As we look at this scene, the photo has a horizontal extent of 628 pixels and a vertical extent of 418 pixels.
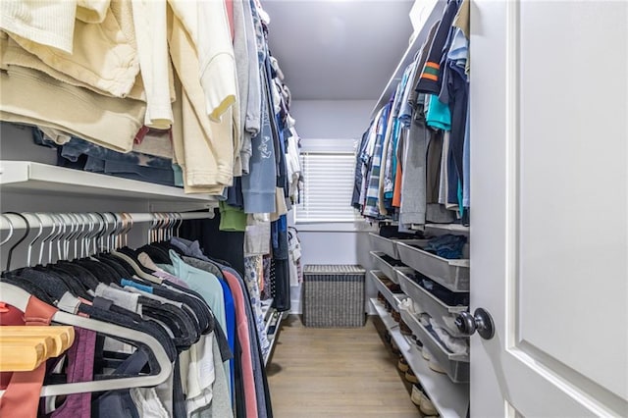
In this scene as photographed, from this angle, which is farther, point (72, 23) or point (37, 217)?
point (37, 217)

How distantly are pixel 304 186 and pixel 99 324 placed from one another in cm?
273

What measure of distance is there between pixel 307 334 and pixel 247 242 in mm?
1533

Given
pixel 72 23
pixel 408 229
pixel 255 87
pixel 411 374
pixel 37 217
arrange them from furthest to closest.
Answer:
pixel 411 374
pixel 408 229
pixel 255 87
pixel 37 217
pixel 72 23

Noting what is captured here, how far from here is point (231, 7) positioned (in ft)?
2.60

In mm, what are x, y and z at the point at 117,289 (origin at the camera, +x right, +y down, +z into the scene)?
(-423, 174, 634)

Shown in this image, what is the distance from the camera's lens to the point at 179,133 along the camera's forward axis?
674 mm

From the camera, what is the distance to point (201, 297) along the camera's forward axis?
782 mm

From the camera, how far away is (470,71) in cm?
79

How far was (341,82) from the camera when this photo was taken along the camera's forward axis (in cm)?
278

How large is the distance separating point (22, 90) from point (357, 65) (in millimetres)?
2363

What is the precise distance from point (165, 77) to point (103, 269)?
0.49 meters

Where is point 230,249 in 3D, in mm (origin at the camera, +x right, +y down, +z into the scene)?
(-402, 195, 1414)

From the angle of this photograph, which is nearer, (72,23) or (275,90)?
(72,23)

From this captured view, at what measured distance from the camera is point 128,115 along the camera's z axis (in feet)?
1.86

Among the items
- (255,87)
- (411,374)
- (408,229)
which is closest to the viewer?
(255,87)

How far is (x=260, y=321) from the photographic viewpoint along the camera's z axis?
1.63 m

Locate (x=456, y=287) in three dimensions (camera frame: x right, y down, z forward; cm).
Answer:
(45, 25, 92)

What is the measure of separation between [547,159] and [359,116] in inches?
113

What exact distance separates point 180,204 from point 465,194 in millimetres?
1220

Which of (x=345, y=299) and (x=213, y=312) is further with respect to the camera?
(x=345, y=299)

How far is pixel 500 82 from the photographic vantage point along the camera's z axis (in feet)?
2.11

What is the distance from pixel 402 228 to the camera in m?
1.31
